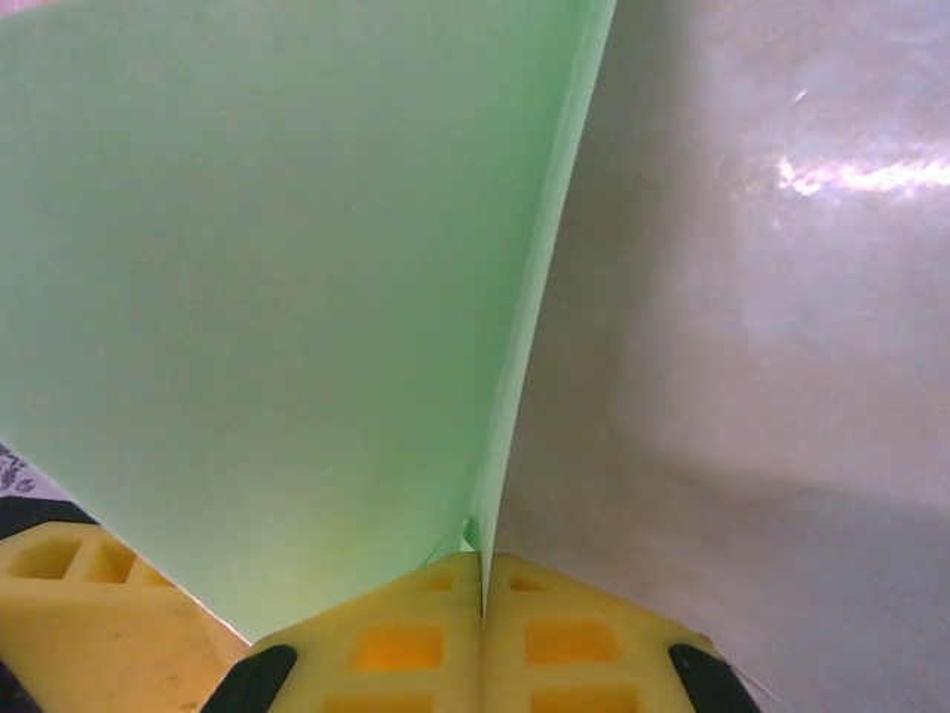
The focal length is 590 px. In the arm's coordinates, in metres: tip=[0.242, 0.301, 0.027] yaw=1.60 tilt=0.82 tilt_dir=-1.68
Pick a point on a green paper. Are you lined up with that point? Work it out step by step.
Green paper: pixel (282, 211)
Spot straight below the gripper: (552, 535)
Gap right in the image ≈ -0.023 m
Gap up in the image ≈ 0.057 m
Image right, in the arm's axes = (cos(yaw), sin(yaw)) = (cos(1.60), sin(1.60)) = (-0.029, 1.000)
Image up, in the arm's axes = (-sin(yaw), cos(yaw)) = (-1.000, -0.029)
Move = gap right · image right + gap up · image up = -0.023 · (-0.029, 1.000) + 0.057 · (-1.000, -0.029) = (-0.056, -0.025) m
Target = tip + move = (0.242, 0.301) + (-0.056, -0.025) = (0.186, 0.276) m
Distance to move = √((-0.056)² + (-0.025)²) = 0.061 m
Lined up (within 0.02 m)? 0.061 ≥ 0.02, so no
